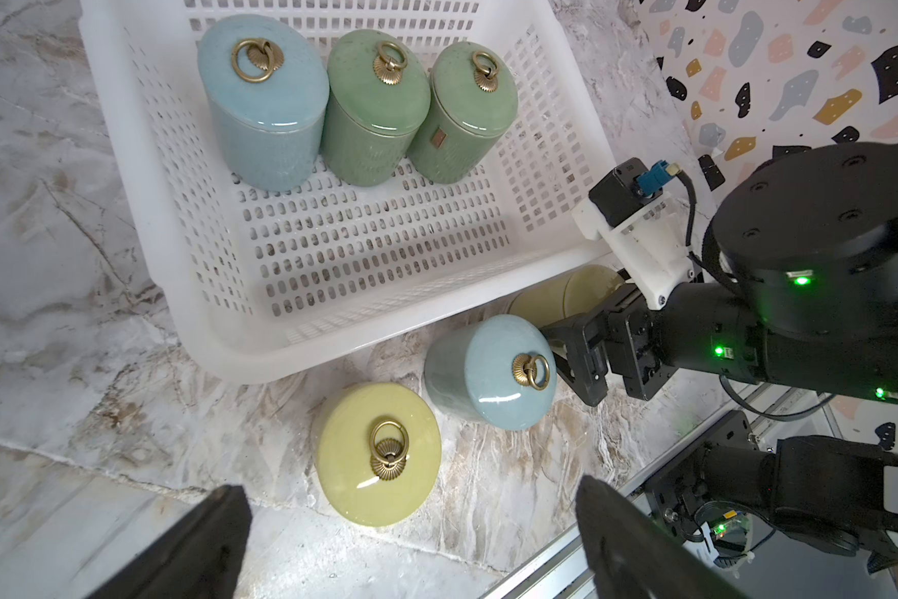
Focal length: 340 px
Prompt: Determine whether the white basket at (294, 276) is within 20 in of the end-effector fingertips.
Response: yes

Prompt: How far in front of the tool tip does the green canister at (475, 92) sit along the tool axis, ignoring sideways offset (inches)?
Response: around 9.8 in

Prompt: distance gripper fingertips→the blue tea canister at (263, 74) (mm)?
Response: around 232 mm

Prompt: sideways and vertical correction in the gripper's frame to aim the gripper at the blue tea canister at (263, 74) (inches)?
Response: left 3.6 in; up 4.3 in

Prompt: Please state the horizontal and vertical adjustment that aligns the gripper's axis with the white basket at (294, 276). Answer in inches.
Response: left 3.9 in; down 0.9 in

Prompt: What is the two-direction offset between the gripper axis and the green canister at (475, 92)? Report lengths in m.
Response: right 0.049 m; up 0.105 m

